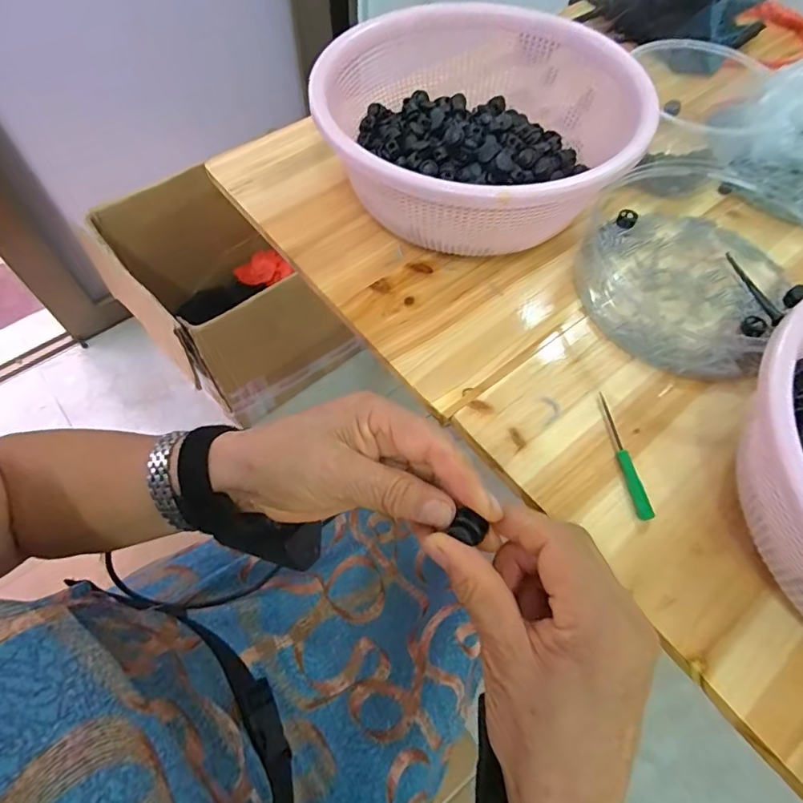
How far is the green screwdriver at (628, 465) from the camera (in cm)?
35.5
